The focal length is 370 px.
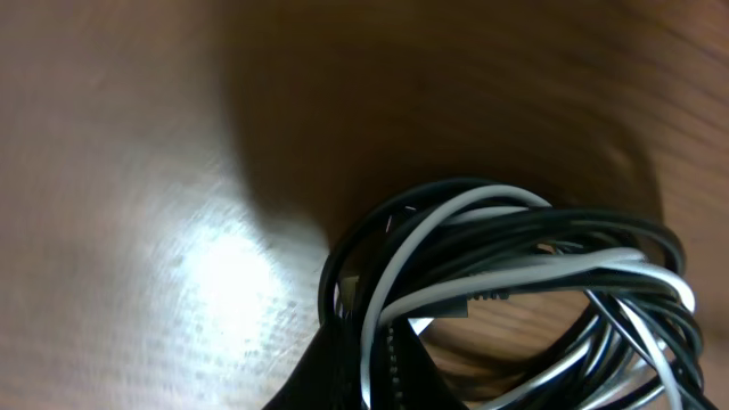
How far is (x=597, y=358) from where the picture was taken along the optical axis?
121 millimetres

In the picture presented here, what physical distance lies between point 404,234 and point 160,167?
6.4 centimetres

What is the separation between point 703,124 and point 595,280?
2.20 inches

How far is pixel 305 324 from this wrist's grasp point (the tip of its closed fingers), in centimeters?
2.8

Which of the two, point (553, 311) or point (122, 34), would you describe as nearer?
point (122, 34)

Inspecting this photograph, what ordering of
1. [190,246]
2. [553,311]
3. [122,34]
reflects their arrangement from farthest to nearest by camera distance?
[553,311], [190,246], [122,34]

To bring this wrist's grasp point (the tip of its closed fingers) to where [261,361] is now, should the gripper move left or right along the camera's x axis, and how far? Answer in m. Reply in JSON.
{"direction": "left", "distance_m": 0.033}

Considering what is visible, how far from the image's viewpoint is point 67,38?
0.081m

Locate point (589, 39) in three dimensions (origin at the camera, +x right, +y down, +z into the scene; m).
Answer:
(0.056, -0.042, 0.093)

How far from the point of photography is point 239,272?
0.107m

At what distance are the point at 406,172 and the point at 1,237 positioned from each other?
0.108 metres

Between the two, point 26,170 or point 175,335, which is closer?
point 26,170

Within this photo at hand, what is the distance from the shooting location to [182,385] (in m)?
0.120

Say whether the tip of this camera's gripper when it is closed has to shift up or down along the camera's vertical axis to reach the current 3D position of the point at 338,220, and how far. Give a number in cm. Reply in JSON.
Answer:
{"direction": "up", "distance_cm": 3.0}

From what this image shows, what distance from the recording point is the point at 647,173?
0.357 ft

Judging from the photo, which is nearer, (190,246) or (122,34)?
(122,34)

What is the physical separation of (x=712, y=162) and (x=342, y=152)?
0.363ft

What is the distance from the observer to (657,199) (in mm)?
113

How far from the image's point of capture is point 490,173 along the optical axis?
0.103 m

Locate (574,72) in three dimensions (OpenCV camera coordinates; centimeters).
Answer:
(5.4, -3.5, 9.5)

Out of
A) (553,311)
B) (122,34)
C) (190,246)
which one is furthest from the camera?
(553,311)

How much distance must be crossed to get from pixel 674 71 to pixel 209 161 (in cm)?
12.5

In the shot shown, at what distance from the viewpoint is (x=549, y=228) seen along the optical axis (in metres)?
0.097

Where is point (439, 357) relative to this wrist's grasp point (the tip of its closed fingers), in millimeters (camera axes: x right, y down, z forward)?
(26, 18, 31)

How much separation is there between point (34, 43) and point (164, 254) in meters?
0.056

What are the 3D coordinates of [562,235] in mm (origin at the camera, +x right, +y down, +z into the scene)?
(52, 8, 99)

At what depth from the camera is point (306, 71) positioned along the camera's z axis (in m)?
0.089
